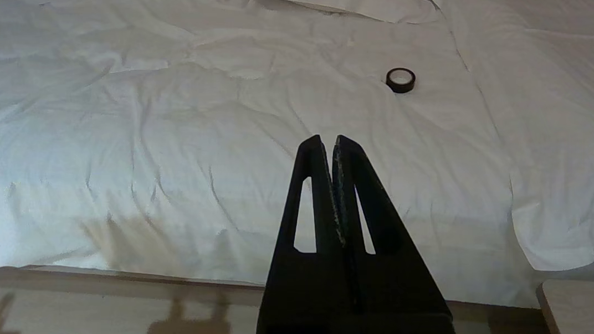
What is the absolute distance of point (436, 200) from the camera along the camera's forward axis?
0.513 m

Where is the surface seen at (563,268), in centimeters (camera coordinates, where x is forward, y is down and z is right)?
(42.9, 12.4, 32.4)

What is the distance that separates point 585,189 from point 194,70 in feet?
2.175

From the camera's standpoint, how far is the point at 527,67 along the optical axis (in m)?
0.585

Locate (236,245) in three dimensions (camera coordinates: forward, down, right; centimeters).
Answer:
(56.9, 12.3, -9.6)

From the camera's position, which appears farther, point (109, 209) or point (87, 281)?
point (87, 281)

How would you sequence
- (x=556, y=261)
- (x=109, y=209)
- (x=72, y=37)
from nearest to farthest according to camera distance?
(x=556, y=261) < (x=109, y=209) < (x=72, y=37)

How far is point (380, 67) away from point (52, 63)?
66.0 cm

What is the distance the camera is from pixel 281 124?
596 millimetres

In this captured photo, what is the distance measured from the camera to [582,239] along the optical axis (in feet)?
1.408

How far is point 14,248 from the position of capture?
622 millimetres

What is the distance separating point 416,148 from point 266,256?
29.4cm

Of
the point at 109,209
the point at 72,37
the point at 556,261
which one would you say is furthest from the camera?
the point at 72,37

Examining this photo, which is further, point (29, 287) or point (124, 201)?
point (29, 287)

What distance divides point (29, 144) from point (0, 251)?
0.677ft

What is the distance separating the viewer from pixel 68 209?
0.568m

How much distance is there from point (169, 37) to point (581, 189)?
0.800m

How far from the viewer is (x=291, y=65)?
0.721 meters

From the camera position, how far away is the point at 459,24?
77.9cm

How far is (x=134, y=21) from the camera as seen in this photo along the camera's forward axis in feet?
2.805

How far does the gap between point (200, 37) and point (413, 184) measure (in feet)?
1.861

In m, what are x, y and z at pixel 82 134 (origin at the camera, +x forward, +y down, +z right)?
(0.583, -0.052, -0.345)

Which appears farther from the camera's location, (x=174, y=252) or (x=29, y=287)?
(x=29, y=287)
